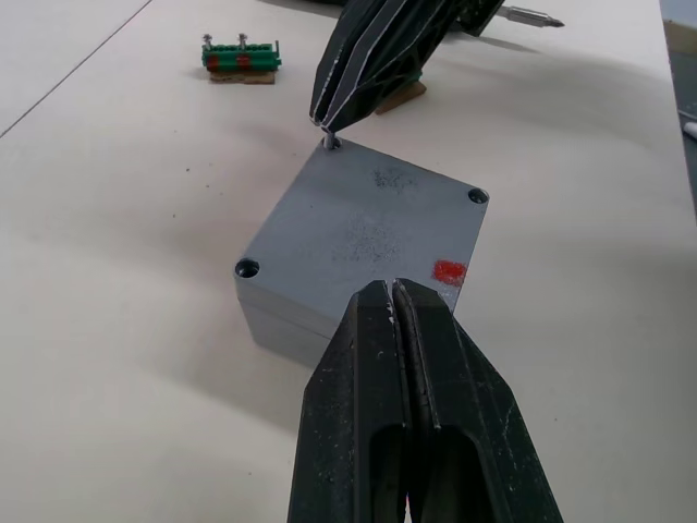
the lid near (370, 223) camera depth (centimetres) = 15.4
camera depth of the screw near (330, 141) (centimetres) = 16.7
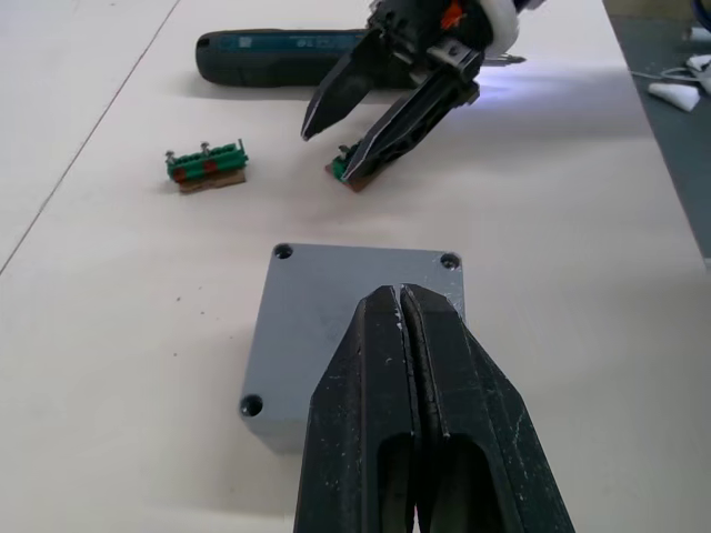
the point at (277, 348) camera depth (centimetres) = 15.4
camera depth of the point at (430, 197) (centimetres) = 25.9
